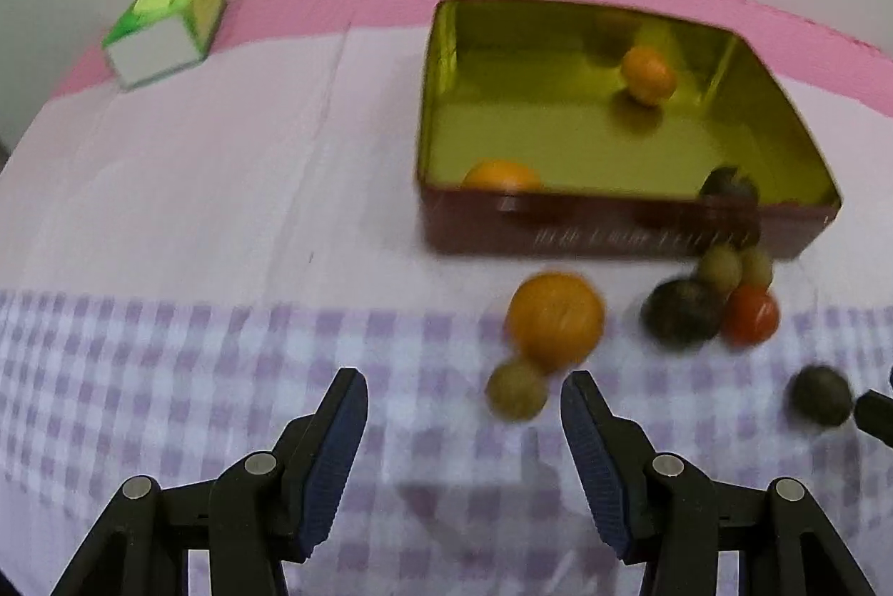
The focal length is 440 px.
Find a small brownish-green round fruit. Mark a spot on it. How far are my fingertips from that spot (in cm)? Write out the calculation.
Where the fingertips would meet: at (460, 379), depth ≈ 13.1 cm
Small brownish-green round fruit: at (517, 387), depth ≈ 16.5 cm
Ahead = object depth − fingertip depth = 16.5 − 13.1 = 3.4 cm
Right of the fingertips ≈ 2.2 cm
Down from the fingertips ≈ 1.3 cm
Total distance = √(ahead² + right² + down²) = √(3.4² + 2.2² + 1.3²) = 4.3 cm
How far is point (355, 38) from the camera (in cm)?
31.5
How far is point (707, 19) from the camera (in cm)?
34.8
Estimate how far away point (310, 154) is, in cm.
25.3
